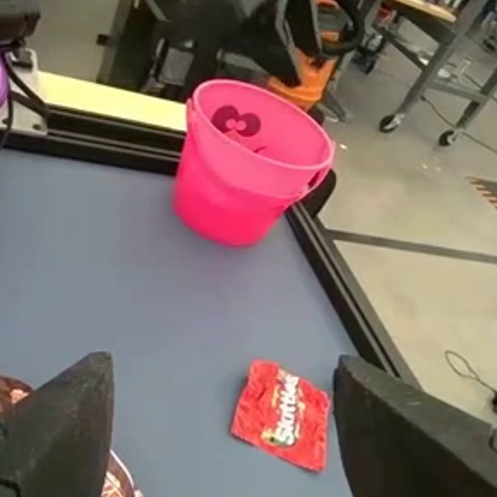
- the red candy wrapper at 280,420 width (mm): 73
